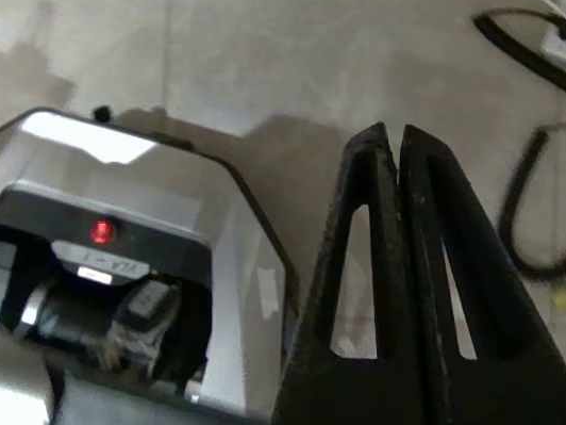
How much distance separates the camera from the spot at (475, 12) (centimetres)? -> 99.3 cm
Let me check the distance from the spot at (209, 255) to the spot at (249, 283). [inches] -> 2.3 in
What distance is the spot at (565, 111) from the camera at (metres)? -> 0.980 m
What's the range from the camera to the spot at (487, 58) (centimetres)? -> 99.3 cm
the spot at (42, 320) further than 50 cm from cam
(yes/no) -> Yes
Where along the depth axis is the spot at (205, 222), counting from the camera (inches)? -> 32.7 in
